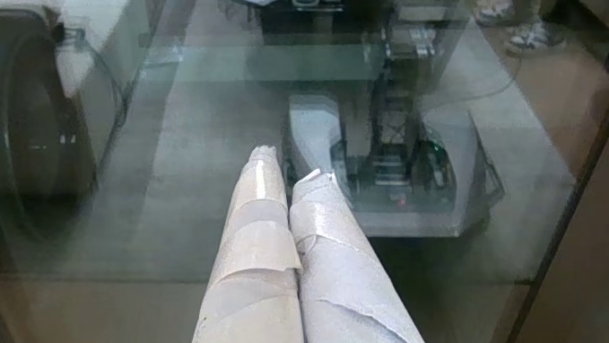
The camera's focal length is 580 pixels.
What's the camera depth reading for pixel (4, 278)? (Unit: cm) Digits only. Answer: 89.6
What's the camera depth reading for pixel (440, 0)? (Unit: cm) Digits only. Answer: 66.2
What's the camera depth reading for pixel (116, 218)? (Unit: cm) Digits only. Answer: 83.4
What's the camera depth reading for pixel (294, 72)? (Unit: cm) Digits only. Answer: 71.1
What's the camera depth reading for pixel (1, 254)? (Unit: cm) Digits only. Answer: 86.3
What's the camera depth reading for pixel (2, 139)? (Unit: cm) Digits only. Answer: 74.1
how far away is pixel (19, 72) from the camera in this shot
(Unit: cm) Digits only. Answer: 68.7
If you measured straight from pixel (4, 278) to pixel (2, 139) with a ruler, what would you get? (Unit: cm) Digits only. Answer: 28.2
